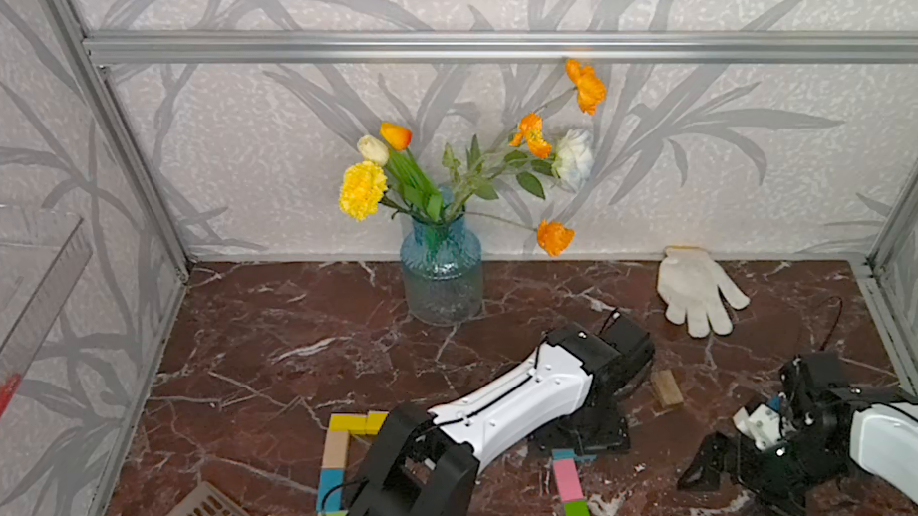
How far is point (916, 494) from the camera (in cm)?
58.5
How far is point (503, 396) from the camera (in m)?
0.673
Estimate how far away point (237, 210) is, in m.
1.191
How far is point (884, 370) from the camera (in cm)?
109.5
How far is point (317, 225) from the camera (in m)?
1.223
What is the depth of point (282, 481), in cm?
97.8
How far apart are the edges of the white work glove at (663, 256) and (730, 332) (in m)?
0.169
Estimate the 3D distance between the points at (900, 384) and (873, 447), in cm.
52.4
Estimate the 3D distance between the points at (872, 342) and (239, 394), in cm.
96.1
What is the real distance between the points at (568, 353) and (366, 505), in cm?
25.0
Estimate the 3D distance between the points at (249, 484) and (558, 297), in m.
0.542
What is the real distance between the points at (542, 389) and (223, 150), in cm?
69.3
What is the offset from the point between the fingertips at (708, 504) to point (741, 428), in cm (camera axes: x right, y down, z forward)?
4.0, -9.2, -0.1
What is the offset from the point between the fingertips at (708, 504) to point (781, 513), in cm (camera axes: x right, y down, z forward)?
5.8, -1.0, -8.1
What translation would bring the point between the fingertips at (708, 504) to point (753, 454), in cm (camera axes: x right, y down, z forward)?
3.1, -7.3, -6.8
